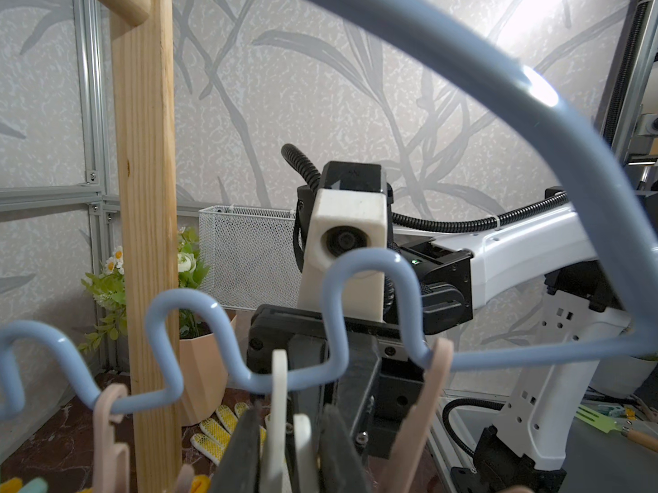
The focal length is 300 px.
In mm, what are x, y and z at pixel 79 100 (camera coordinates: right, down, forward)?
(-504, -276, 558)

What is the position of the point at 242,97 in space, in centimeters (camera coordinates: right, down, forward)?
(-18.3, -28.8, 61.7)

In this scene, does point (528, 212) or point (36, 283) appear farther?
point (36, 283)

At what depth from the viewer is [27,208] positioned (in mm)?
466

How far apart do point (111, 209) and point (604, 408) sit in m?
1.20

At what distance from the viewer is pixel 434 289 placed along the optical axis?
0.864 feet

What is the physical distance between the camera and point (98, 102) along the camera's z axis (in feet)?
1.89

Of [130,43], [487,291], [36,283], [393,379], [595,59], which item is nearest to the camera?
[393,379]

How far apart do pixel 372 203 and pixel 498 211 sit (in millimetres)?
652

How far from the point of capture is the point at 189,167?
0.63m

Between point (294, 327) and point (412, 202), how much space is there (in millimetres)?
558

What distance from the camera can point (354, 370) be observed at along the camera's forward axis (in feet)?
0.49

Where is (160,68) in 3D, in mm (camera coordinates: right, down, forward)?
(-138, -135, 234)

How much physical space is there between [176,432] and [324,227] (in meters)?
0.31

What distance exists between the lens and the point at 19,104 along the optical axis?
0.44 metres

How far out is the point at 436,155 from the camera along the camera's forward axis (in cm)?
65.9

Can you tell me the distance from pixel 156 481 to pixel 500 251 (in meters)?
0.42

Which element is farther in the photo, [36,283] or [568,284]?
[36,283]

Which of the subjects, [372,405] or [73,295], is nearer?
[372,405]

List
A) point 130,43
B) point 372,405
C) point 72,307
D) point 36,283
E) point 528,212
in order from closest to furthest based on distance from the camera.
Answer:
point 372,405
point 130,43
point 528,212
point 36,283
point 72,307

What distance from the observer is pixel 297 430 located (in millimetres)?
81

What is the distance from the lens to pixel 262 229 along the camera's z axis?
0.65m

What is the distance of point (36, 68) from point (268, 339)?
64.7 centimetres
